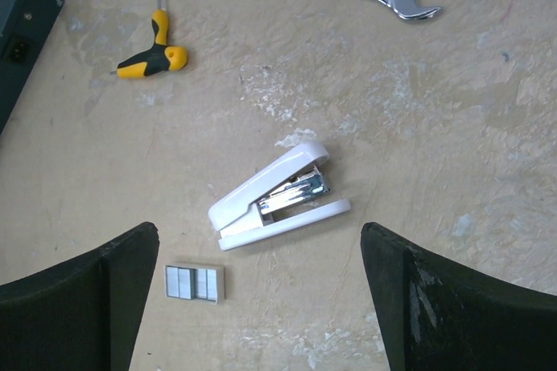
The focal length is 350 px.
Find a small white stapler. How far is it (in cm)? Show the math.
Pixel: (288, 183)
Edge pixels: (210, 219), (322, 177)
Span in the image = √((322 - 210)² + (219 - 177)²) = 120 px
Physical span ≈ 9.3 cm
Distance from the camera = focal length · physical span / span in the image = 350 · 9.3 / 120 = 27.1 cm
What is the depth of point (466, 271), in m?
0.092
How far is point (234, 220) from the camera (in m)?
0.262
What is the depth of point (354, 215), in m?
0.251
